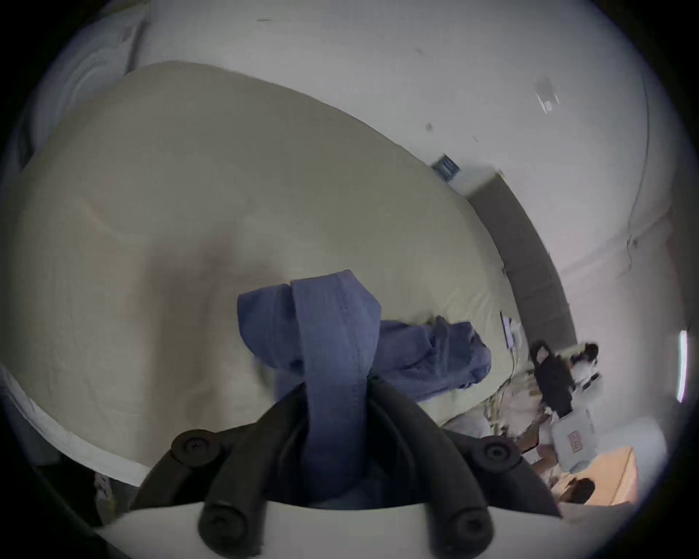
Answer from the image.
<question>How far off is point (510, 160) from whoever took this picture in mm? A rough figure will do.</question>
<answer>approx. 966 mm</answer>
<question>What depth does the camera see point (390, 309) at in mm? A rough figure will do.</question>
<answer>approx. 359 mm</answer>
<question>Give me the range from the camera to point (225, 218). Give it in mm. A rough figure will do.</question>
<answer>approx. 251 mm</answer>
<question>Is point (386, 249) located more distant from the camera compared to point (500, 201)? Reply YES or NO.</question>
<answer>NO</answer>
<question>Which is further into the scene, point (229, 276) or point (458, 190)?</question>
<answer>point (458, 190)</answer>
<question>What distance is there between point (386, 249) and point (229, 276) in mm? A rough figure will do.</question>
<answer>approx. 304 mm</answer>
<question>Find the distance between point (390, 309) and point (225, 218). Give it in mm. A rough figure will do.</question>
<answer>approx. 304 mm</answer>
